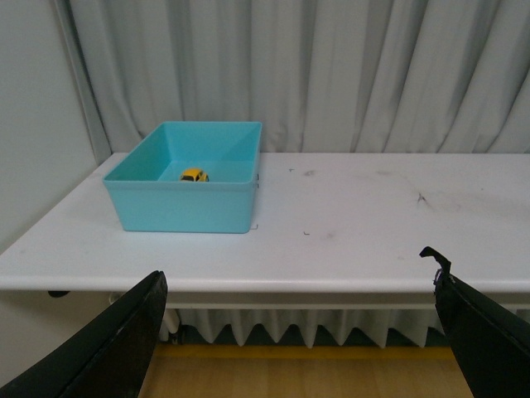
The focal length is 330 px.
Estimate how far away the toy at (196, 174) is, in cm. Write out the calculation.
Physical size ≈ 5.1 cm
Edge pixels: (181, 174), (207, 174)
Size in pixels = 207 − 181 = 26 px
Distance from the camera = focal length × physical size ÷ size in pixels = 330 × 5.1 ÷ 26 = 64.7 cm
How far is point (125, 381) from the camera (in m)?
0.079
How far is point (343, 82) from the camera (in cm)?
69.8
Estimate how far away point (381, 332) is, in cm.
93.1
